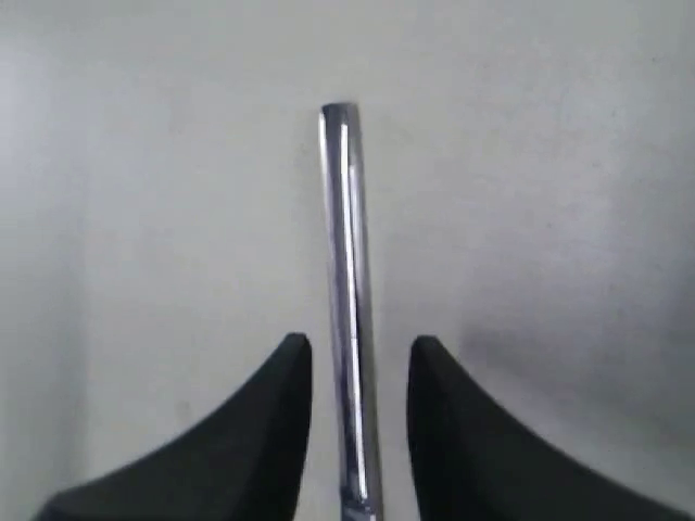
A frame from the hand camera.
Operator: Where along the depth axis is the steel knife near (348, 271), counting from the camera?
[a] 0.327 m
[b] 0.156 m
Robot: [b] 0.156 m
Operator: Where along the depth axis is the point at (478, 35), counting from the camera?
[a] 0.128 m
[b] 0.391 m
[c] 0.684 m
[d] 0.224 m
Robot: [a] 0.128 m
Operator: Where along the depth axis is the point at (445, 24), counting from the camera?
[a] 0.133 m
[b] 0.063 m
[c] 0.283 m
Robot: [a] 0.133 m
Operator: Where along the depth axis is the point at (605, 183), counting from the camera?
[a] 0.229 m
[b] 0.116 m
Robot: [b] 0.116 m
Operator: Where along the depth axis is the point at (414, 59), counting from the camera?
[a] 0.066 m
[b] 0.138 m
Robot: [b] 0.138 m
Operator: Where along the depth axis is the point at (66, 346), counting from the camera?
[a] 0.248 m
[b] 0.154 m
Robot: [a] 0.248 m
